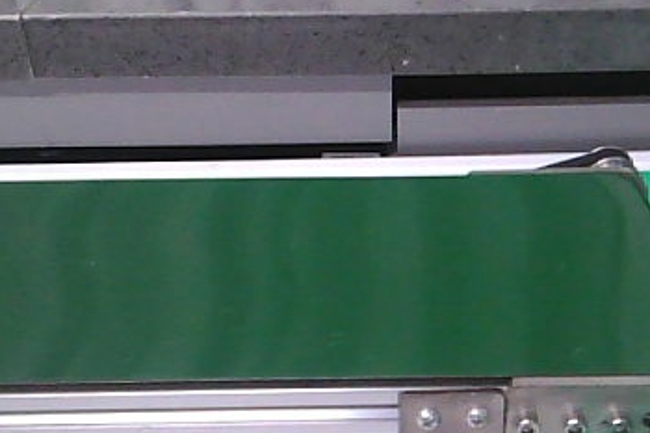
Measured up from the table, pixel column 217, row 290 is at 70 mm.
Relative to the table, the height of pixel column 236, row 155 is 0 mm.
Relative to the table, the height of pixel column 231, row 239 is 69 mm.
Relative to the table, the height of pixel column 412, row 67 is 61 mm.
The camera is 249 mm above the table.
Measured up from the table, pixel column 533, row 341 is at 70 mm.
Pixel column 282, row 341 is 70 mm above the table.
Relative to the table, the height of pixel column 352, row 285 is 69 mm.
